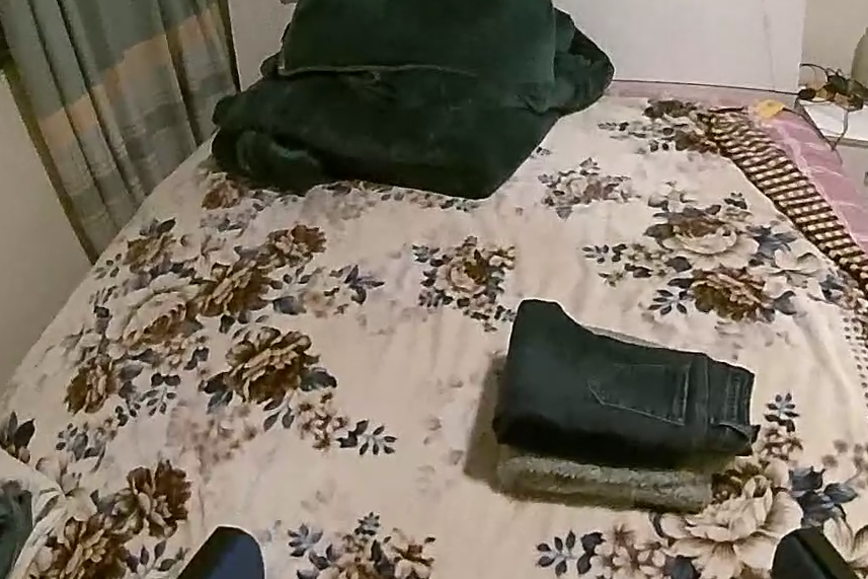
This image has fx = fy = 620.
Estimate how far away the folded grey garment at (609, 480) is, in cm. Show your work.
Actual span ≈ 27.4 cm
Edges: (494, 470), (712, 490)
Apparent span = √((712 - 494)² + (490 - 470)²) = 219 px
Distance from the camera = focal length × actual span / apparent span = 620 × 27.4 / 219 = 77.6 cm
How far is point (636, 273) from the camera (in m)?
1.09
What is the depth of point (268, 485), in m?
0.79
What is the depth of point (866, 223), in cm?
119.0
